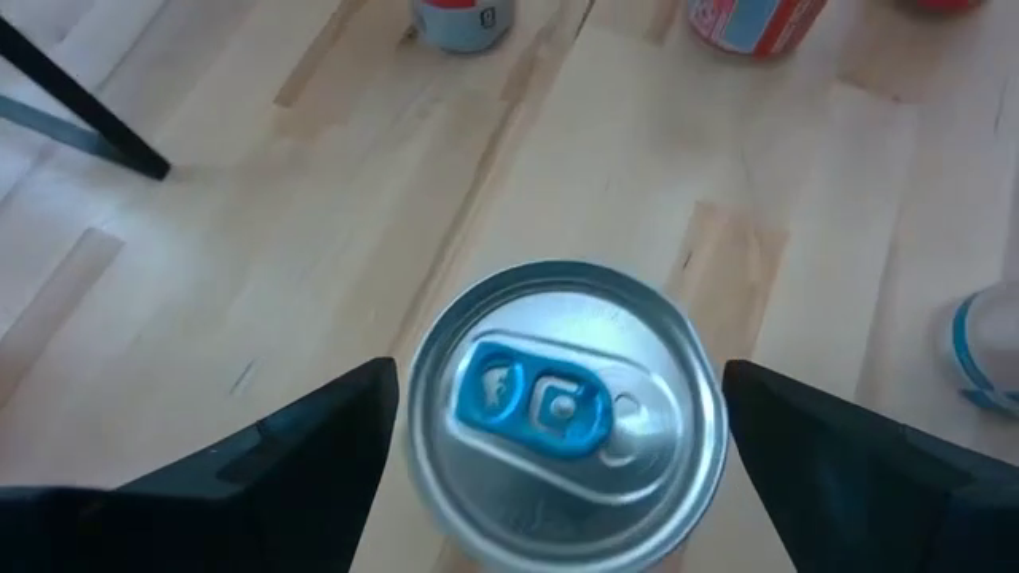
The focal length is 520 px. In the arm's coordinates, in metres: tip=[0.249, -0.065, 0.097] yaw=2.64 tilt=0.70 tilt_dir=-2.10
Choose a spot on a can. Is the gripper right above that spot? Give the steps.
Can: pixel (556, 417)
Going straight down, the gripper lands at: (561, 381)
Gap right in the image ≈ -0.004 m
Gap up in the image ≈ -0.010 m
Image right, in the arm's axes = (cos(yaw), sin(yaw)) = (cos(2.64), sin(2.64)) = (-0.877, 0.481)
Image up, in the arm's axes = (-sin(yaw), cos(yaw)) = (-0.481, -0.877)
Move = gap right × image right + gap up × image up = -0.004 × (-0.877, 0.481) + (-0.010) × (-0.481, -0.877) = (0.008, 0.007) m
Goal = tip + move = (0.249, -0.065) + (0.008, 0.007) = (0.257, -0.058) m
Length of the move = √(0.008² + 0.007²) = 0.011 m
Lined up (within 0.02 m)? 0.011 < 0.02, so yes
